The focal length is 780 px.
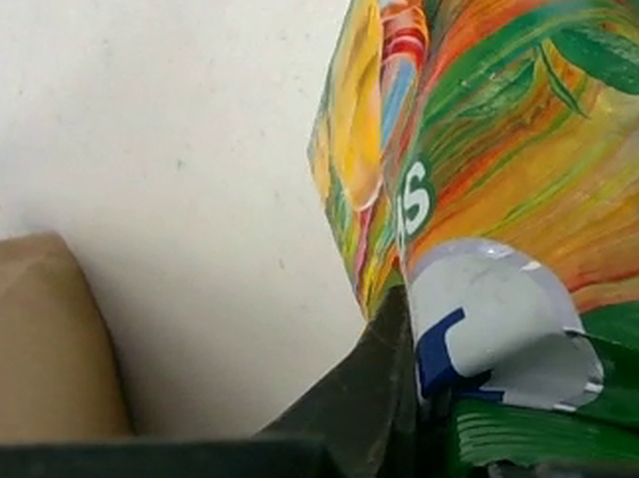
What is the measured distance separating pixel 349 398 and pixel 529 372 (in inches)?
0.85

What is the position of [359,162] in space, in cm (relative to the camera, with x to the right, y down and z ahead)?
(0.7, -1.4, 14.0)

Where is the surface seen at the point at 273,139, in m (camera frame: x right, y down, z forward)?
(-0.015, -0.035, 0.276)

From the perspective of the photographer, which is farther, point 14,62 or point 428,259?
point 14,62

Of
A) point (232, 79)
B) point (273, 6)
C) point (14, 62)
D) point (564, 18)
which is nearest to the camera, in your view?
point (564, 18)

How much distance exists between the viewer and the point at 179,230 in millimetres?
349

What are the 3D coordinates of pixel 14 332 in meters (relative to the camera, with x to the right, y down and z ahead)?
(-0.135, 0.042, 0.377)

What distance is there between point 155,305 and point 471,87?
308 millimetres

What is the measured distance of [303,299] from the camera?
290mm

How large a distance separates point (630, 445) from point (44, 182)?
1.383 ft

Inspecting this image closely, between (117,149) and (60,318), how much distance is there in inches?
3.60

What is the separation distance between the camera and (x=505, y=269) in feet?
0.30

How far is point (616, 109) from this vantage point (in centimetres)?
9.3

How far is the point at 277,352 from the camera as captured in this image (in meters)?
0.32

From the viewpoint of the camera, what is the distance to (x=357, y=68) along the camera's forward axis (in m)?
0.14

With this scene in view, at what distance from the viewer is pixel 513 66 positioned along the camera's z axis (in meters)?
0.10

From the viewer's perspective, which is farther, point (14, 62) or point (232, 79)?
point (14, 62)

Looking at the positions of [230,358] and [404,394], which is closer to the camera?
[404,394]

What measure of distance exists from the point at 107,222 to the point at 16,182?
4.53 inches

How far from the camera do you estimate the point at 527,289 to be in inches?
3.48

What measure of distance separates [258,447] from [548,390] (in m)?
0.06

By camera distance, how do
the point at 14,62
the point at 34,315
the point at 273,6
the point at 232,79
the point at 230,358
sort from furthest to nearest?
the point at 14,62, the point at 34,315, the point at 230,358, the point at 232,79, the point at 273,6

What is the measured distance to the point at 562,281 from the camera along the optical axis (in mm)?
88
